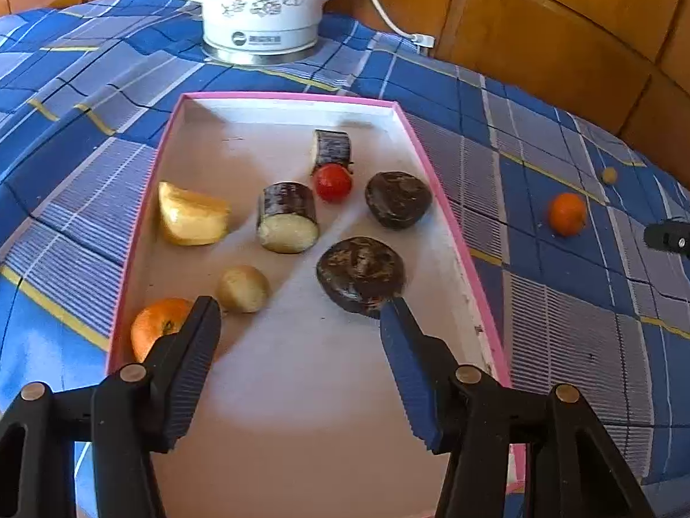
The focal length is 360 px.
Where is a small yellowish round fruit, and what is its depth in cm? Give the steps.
Pixel: (242, 291)
Opposite edges: (216, 289), (270, 289)
Apparent span = 270 - 216 = 54 px
True span ≈ 2.8 cm
Depth = focal length × true span / apparent span = 360 × 2.8 / 54 = 18.7 cm
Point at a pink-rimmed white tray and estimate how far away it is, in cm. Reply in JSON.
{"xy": [300, 453], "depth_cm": 13.9}
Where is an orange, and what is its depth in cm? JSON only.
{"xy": [164, 317], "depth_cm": 14.5}
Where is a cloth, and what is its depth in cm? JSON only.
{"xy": [26, 131], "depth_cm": 27.2}
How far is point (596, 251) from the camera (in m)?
0.256
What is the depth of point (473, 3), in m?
0.429
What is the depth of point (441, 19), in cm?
46.4
